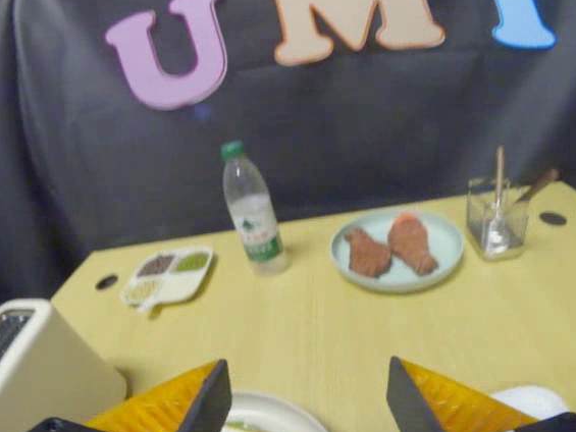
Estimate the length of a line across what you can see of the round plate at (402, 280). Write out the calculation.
Actual size ≈ 20.8 cm
Edge pixels: (330, 251), (462, 251)
Size in the image = 462 − 330 = 132 px
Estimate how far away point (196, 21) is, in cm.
50.7
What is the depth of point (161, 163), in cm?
68.9
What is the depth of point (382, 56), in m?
0.55
